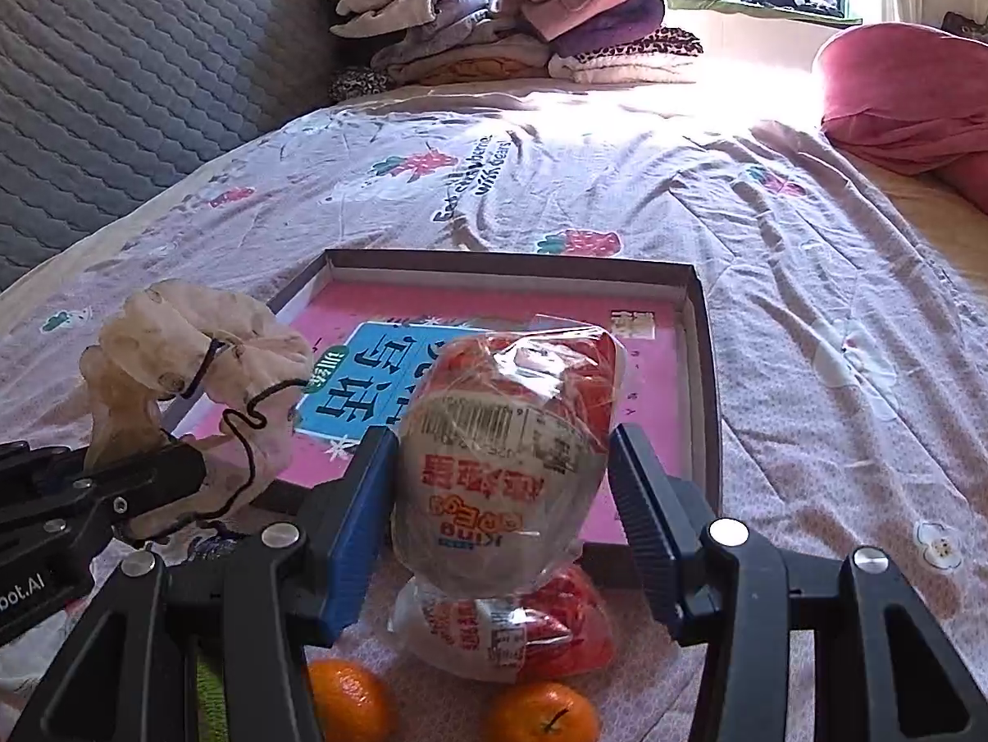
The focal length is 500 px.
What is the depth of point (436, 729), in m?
0.135
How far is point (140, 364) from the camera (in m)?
0.125
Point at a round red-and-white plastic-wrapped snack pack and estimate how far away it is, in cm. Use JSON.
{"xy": [512, 439], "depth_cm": 10.1}
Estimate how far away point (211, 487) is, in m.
0.150
